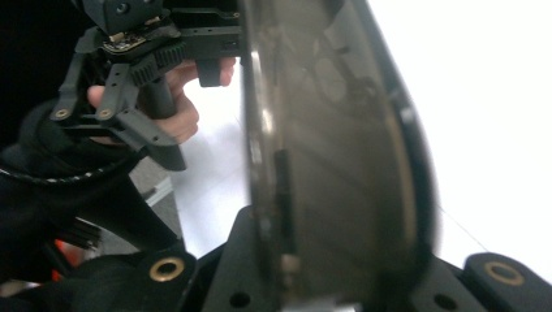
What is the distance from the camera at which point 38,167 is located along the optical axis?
247mm

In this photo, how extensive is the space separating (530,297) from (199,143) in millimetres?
348

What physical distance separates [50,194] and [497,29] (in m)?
0.448

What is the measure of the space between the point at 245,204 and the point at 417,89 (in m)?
0.199

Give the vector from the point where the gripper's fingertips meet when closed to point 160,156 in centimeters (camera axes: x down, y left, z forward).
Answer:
(-0.6, 6.8, 3.3)

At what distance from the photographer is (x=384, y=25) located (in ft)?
1.115

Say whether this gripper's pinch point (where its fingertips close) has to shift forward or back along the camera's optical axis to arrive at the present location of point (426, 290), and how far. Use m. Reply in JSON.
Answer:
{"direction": "back", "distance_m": 0.059}

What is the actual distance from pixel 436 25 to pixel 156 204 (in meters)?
1.439

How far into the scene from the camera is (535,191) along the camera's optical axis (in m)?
0.182

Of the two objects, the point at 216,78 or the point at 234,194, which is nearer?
the point at 216,78

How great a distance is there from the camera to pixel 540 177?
18.5 cm

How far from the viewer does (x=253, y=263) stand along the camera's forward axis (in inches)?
2.48

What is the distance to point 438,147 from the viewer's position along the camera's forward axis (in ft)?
0.746

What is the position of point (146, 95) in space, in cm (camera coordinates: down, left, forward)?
(-4.5, 9.6, 21.0)

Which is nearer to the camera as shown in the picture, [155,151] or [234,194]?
[155,151]

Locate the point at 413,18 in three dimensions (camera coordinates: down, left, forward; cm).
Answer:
(-15.8, -15.9, 32.4)

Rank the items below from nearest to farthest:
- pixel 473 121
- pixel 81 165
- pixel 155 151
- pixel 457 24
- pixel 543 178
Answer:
pixel 155 151 < pixel 543 178 < pixel 473 121 < pixel 81 165 < pixel 457 24

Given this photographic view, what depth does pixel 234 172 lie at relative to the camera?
31.0 centimetres

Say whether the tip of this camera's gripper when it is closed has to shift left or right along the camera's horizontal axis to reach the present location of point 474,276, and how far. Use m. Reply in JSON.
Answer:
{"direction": "right", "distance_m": 0.032}

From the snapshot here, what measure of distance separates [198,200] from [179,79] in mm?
133

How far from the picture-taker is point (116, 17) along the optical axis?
0.168m

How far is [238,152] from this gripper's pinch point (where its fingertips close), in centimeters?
21.8

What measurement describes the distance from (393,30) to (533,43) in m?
0.129

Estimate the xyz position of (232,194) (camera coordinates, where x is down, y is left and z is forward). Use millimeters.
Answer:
(40, 45, 293)

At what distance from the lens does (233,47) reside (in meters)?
0.210

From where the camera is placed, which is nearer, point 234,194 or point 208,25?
point 208,25

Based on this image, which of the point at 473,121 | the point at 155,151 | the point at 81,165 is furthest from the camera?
the point at 81,165
